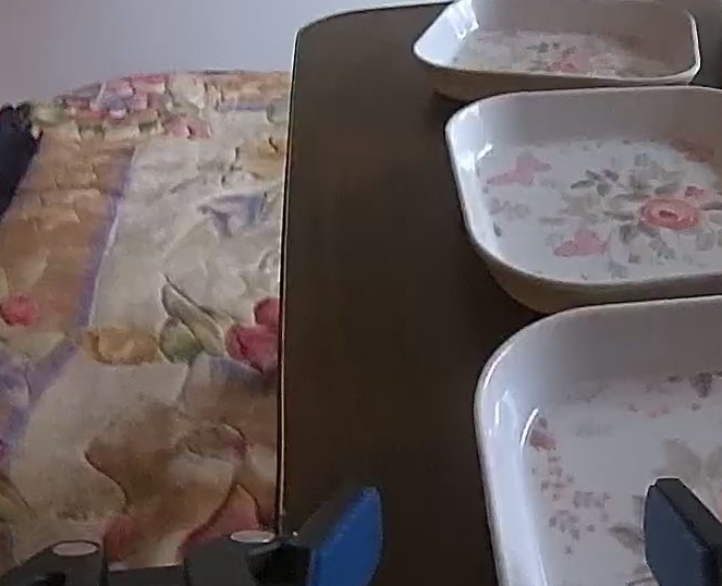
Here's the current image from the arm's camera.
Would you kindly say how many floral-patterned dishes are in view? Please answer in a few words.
Three dishes.
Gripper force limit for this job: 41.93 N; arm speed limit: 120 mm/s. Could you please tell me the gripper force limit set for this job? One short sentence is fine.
The gripper force limit is 41.93 N.
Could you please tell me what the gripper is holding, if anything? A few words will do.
Nothing, it's empty.
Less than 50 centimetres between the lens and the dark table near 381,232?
Yes.
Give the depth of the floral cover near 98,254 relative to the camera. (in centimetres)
83.9 centimetres.
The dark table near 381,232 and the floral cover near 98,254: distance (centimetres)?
62.5 centimetres.
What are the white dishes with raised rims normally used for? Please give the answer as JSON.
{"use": "holding or serving food"}
